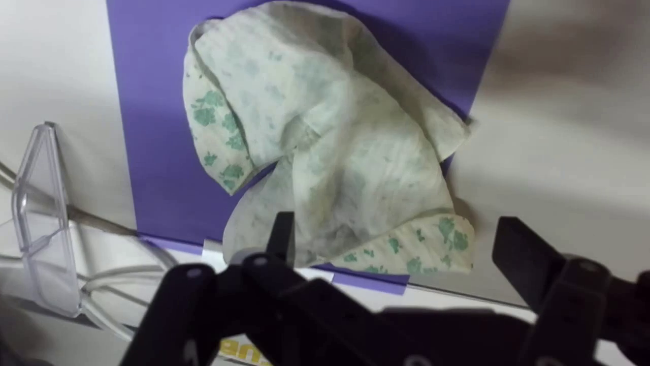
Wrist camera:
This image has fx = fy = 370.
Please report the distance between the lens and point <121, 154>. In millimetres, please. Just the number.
314
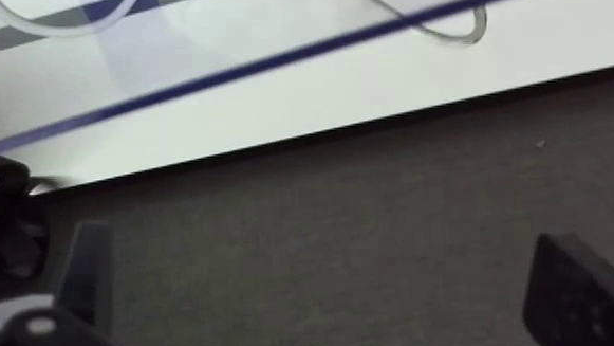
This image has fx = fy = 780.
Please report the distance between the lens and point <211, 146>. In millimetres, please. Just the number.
694
